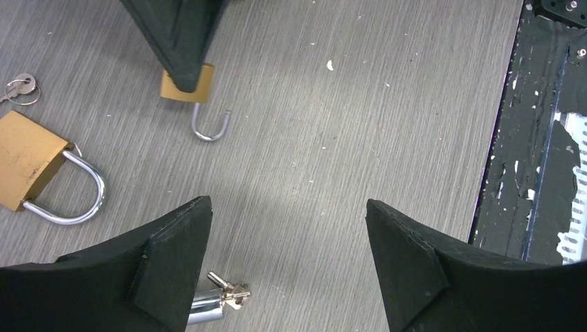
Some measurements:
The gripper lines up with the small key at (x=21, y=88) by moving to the left.
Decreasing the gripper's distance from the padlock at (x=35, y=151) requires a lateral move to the left.
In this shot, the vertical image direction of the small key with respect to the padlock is up.
